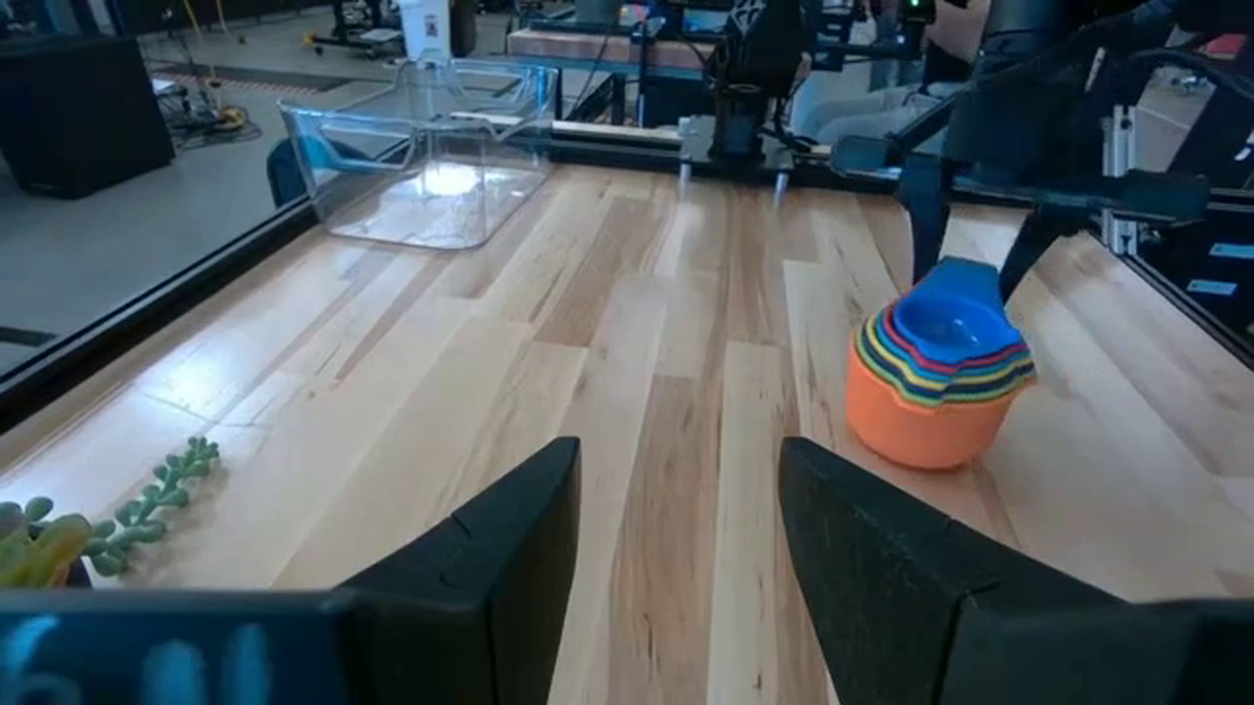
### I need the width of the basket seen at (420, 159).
5.9 inches

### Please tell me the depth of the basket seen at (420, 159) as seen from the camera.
19.2 inches

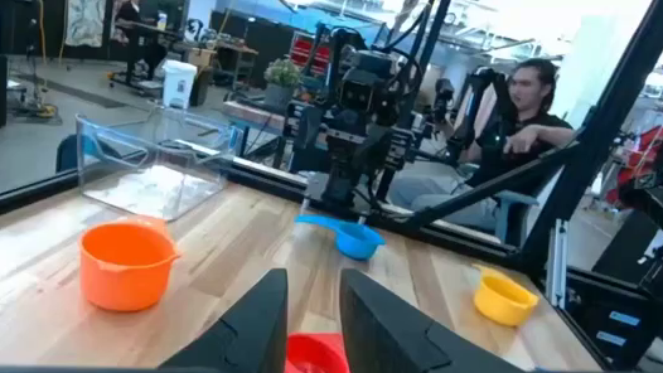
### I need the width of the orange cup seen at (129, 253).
2.9 inches

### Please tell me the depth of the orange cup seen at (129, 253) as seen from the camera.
16.2 inches

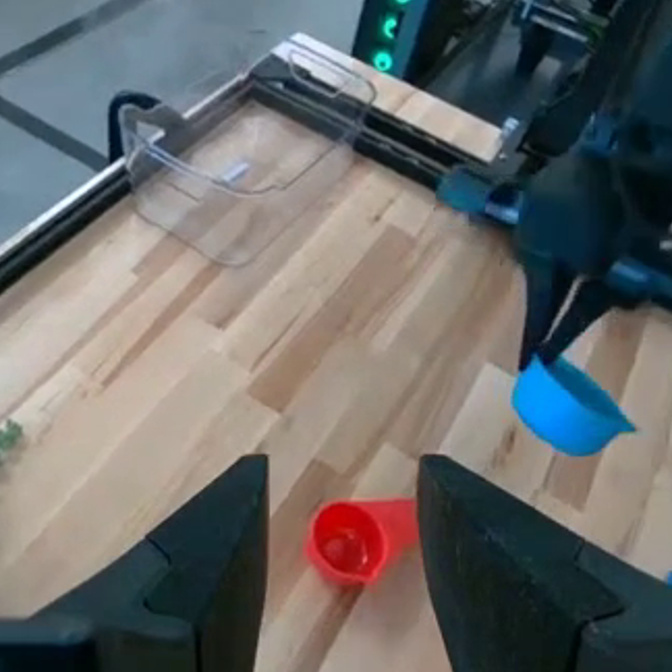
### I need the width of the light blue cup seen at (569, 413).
2.3 inches

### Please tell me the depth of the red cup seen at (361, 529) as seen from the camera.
20.4 inches

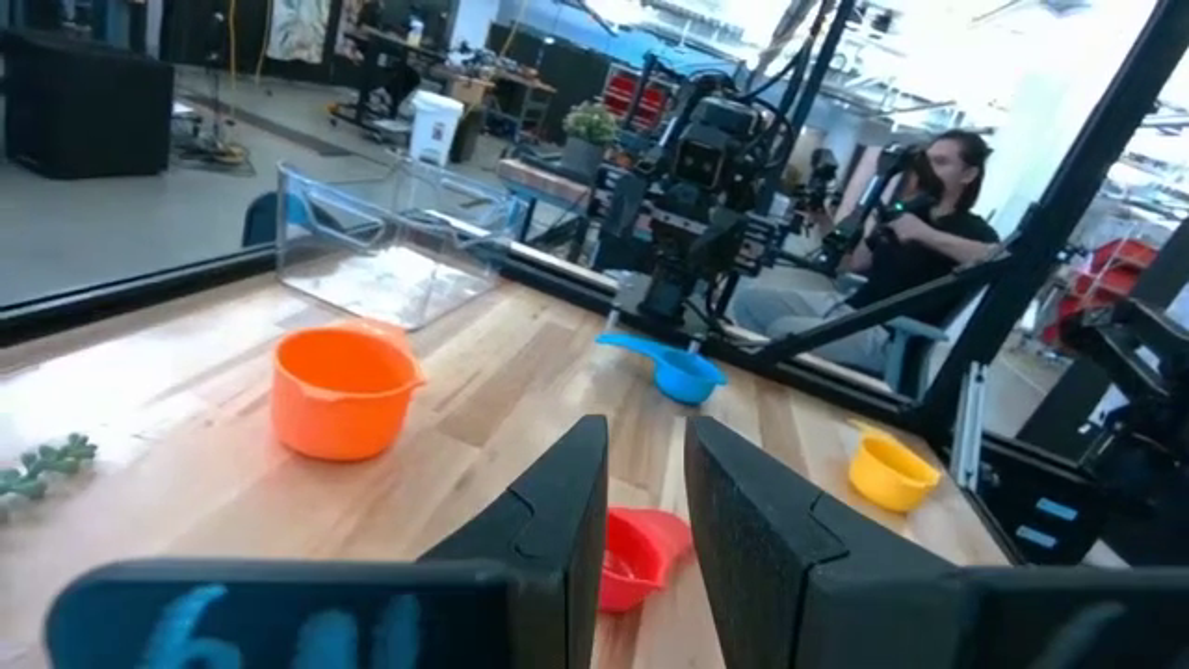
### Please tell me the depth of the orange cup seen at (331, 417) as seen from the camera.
13.3 inches

